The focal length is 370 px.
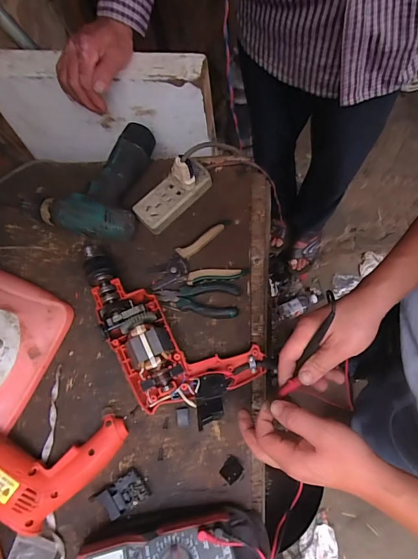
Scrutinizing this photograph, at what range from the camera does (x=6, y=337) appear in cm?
53.0

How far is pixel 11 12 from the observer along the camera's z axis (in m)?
0.710

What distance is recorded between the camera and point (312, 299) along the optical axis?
136.7 cm

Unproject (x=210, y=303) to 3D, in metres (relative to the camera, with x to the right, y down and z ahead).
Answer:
(0.006, 0.042, 0.571)

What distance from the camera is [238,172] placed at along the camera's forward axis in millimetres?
647

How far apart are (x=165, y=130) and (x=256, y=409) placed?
49.2 centimetres

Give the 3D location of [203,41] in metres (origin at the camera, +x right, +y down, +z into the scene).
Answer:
(-0.006, -0.789, 1.326)

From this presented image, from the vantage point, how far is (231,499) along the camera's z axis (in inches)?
18.33

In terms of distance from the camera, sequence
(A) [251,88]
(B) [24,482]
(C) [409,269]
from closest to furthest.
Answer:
(C) [409,269] → (B) [24,482] → (A) [251,88]

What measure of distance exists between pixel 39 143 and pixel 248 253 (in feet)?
1.514

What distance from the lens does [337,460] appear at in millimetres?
326

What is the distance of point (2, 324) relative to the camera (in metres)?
0.535

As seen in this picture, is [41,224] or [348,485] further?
[41,224]

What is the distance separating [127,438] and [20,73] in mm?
572

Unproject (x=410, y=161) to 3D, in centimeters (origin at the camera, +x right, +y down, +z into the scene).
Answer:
(85.6, -48.0, 153.5)

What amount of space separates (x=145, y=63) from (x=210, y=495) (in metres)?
0.635

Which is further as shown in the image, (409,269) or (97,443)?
(97,443)

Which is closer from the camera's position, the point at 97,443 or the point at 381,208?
the point at 97,443

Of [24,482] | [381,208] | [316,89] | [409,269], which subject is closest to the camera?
[409,269]

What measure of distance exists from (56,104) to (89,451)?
551mm

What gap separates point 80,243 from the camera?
629mm

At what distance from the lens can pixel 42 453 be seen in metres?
0.509

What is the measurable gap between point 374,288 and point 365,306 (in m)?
0.023
